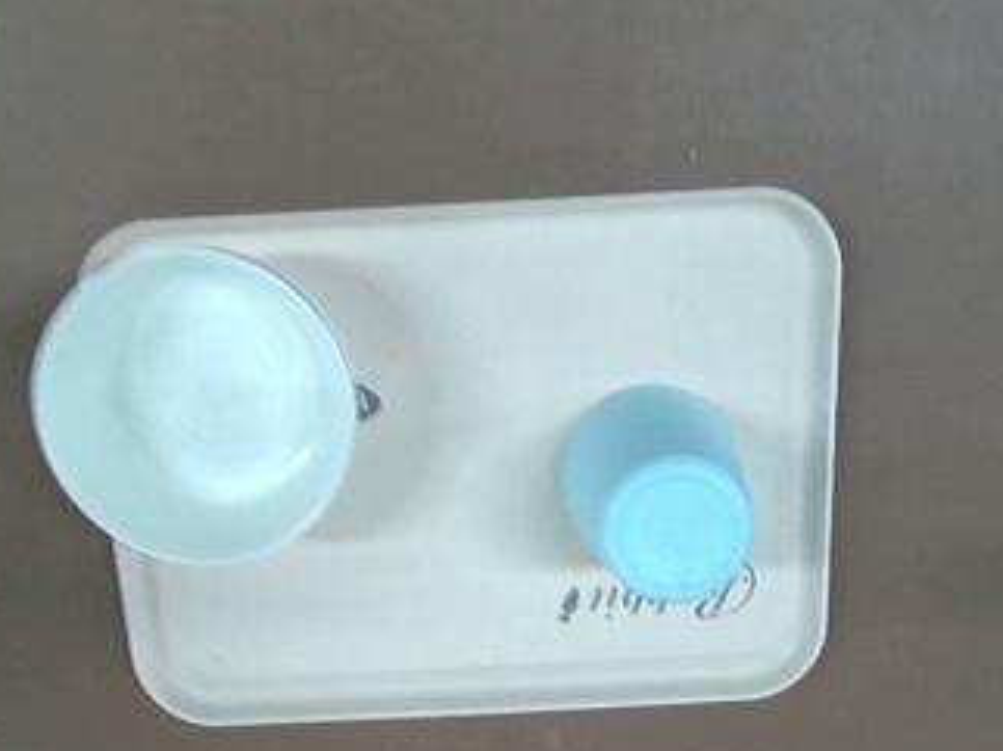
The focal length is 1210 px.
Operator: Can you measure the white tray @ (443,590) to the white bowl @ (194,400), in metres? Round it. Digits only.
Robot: 0.13
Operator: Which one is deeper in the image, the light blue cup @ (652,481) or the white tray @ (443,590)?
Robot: white tray
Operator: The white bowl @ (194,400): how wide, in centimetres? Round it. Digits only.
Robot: 12
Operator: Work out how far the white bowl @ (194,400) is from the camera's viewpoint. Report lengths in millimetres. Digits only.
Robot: 483
